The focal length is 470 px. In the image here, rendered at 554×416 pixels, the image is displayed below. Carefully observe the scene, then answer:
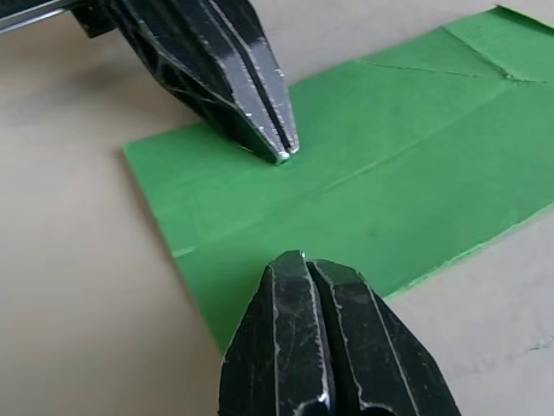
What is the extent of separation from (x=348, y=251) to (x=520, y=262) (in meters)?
0.039

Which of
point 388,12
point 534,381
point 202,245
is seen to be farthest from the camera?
point 388,12

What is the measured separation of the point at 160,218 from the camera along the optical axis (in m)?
0.120

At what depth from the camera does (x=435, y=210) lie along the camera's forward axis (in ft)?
0.377

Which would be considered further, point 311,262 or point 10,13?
point 10,13

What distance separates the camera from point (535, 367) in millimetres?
93

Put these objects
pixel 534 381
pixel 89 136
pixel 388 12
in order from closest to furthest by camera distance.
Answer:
pixel 534 381
pixel 89 136
pixel 388 12

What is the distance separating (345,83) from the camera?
0.484 feet

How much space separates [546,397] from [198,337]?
70mm

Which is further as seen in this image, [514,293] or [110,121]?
[110,121]

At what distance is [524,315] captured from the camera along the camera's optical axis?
100mm

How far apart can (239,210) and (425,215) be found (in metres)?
0.046

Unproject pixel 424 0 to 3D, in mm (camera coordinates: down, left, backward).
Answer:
(-78, -56, -177)

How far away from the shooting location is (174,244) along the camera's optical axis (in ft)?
0.378

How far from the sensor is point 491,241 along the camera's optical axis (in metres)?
0.109

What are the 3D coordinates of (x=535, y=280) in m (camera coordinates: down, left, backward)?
(0.016, -0.058, -0.104)

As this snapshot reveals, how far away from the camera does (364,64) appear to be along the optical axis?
153mm

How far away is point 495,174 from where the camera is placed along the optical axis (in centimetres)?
12.0

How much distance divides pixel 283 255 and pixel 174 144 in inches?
2.27

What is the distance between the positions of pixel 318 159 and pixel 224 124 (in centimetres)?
2.8

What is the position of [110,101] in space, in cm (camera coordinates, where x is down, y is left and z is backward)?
(-3.4, 5.3, -14.9)

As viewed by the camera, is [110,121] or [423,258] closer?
[423,258]

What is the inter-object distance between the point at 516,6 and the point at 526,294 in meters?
0.120
